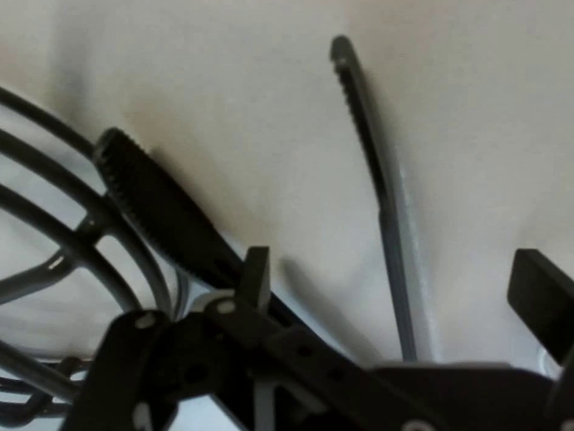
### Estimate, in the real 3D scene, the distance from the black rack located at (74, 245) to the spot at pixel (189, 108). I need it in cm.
about 5.3 centimeters

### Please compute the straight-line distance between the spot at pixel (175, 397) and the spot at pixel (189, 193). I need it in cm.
about 6.9 centimeters

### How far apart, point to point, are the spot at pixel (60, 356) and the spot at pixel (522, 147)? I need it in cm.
about 23.9 centimeters

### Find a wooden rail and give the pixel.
I don't see a wooden rail.

